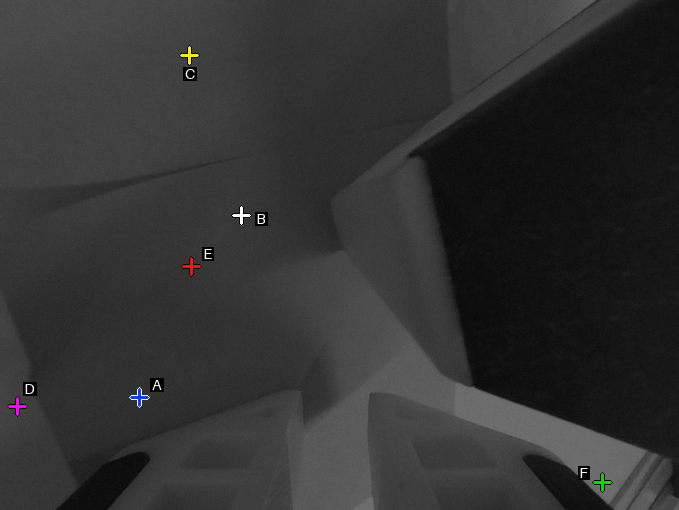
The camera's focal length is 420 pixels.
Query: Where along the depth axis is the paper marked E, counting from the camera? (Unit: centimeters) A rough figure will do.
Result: 8 centimeters
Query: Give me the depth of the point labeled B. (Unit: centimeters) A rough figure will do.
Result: 8 centimeters
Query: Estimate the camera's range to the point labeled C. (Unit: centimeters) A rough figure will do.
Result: 7 centimeters
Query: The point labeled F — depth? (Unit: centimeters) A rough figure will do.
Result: 20 centimeters
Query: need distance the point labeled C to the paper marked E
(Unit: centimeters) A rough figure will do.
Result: 4 centimeters
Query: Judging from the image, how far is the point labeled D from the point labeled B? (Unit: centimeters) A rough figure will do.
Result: 5 centimeters
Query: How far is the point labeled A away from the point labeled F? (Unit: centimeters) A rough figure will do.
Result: 23 centimeters
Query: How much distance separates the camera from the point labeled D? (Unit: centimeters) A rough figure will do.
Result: 7 centimeters
